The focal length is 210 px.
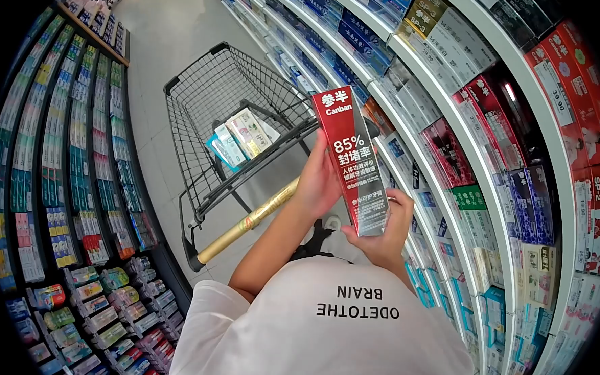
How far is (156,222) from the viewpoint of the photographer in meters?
1.375

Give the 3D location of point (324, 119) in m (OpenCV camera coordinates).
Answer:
(0.031, -0.087, 0.254)

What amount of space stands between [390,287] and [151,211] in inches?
69.06

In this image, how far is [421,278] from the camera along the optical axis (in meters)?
1.039

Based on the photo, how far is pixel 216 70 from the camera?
88.2 cm

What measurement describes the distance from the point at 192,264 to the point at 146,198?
1418mm

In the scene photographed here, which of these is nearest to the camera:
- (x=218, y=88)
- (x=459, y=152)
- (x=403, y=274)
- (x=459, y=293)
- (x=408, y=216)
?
(x=408, y=216)

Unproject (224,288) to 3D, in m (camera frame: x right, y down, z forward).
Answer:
(-0.103, 0.136, 0.245)

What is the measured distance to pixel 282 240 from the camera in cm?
30.8

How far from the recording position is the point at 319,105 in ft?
0.825

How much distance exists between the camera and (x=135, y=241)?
1055 millimetres

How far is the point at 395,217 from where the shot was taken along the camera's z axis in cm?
25.8

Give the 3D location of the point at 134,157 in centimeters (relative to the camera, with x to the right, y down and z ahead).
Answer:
(-148.3, -27.4, 141.2)

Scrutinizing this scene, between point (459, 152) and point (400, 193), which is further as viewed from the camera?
point (459, 152)

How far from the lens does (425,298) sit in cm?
109.5

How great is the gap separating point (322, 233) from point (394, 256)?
23.5 cm

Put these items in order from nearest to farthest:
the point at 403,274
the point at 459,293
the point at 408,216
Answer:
the point at 408,216 < the point at 403,274 < the point at 459,293

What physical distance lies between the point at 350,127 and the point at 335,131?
2.0 centimetres

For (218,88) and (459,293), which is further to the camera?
(218,88)

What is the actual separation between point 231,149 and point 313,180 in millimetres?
707

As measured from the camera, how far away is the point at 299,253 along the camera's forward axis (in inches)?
12.85

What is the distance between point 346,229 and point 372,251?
54 mm
